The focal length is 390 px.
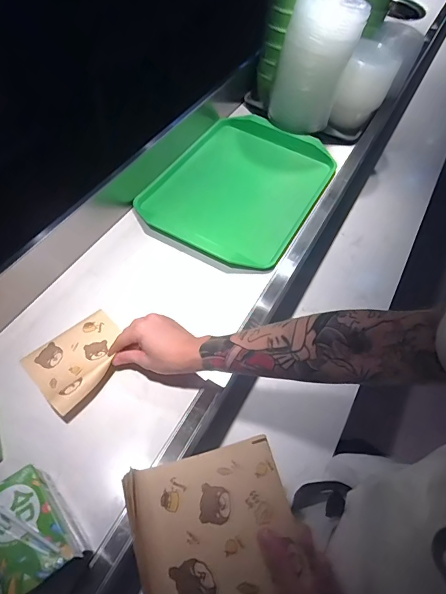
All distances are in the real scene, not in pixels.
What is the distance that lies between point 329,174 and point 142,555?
809 mm

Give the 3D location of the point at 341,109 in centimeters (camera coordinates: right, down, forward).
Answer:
(27.0, -42.7, 91.1)

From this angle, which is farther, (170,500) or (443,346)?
(170,500)

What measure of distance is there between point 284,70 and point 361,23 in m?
0.16

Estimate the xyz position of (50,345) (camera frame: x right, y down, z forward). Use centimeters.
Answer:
(-25.7, 7.3, 57.1)

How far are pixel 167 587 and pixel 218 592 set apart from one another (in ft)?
0.14

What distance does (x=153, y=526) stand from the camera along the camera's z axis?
33.6 centimetres

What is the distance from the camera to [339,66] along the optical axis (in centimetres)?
81.8

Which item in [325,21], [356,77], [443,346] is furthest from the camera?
[356,77]

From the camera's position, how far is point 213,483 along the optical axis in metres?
0.37

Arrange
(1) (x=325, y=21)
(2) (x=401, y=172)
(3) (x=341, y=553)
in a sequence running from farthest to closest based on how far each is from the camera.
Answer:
(2) (x=401, y=172)
(1) (x=325, y=21)
(3) (x=341, y=553)

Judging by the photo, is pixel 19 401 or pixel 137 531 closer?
pixel 137 531

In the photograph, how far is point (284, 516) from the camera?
35.5 cm

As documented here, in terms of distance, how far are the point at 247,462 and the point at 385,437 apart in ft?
1.49

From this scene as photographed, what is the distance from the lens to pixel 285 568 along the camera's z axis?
0.33 meters

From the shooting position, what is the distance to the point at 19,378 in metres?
0.54

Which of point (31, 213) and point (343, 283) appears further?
point (31, 213)

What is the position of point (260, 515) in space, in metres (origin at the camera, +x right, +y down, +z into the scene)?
(0.035, 0.205, 0.356)

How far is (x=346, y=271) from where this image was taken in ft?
2.94

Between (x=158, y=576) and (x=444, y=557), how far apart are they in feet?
0.70

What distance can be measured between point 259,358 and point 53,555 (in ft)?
0.92

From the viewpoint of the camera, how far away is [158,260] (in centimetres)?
70.2

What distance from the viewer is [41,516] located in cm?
37.9
